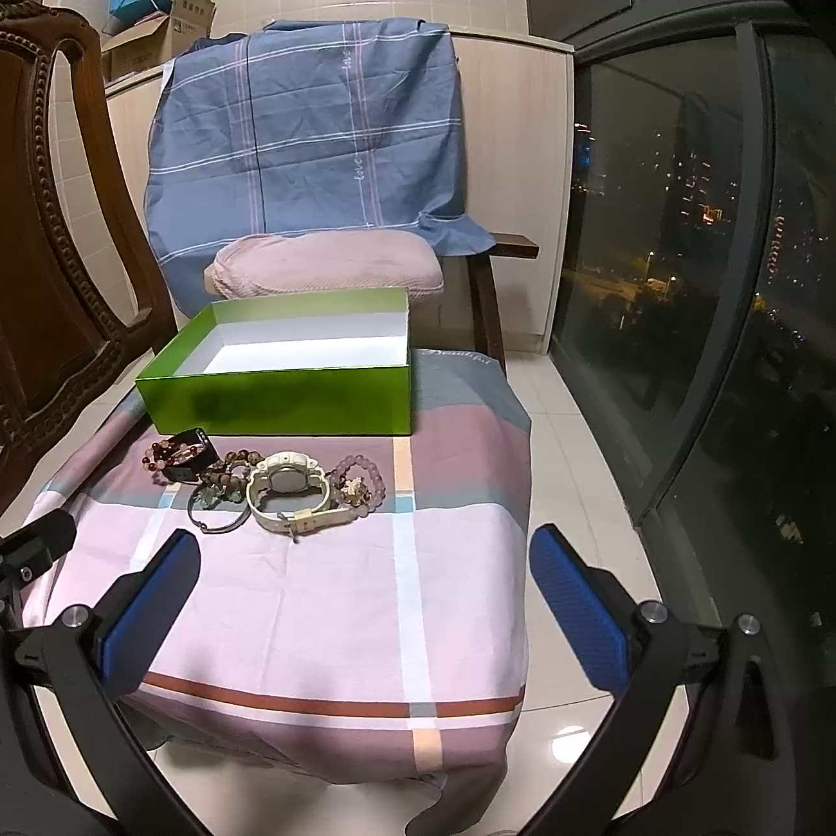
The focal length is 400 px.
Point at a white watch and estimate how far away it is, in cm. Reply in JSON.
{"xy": [285, 471], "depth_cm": 29.6}
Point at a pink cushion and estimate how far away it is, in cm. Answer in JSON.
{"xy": [256, 265], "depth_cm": 59.7}
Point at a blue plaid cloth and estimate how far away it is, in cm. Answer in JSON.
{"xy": [296, 128], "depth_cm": 88.9}
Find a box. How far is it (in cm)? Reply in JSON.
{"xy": [253, 346], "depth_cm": 53.0}
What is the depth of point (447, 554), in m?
0.26
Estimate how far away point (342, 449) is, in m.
0.36
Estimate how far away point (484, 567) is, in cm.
24.7
